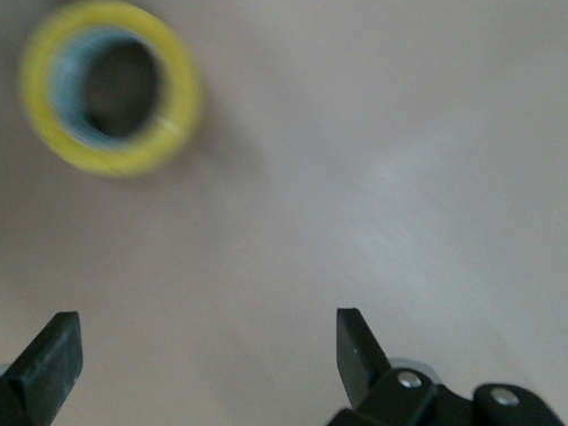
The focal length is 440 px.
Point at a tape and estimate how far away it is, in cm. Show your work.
Pixel: (113, 88)
Edge pixels: (50, 147), (168, 29)
Apparent size = sqrt((168 - 50)^2 + (147 - 29)^2) = 167 px
Real size ≈ 11.2 cm
Distance = focal length * real size / apparent size = 440 * 11.2 / 167 = 29.5 cm
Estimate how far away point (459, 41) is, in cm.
31.8
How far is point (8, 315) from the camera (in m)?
0.346
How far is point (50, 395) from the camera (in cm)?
12.5
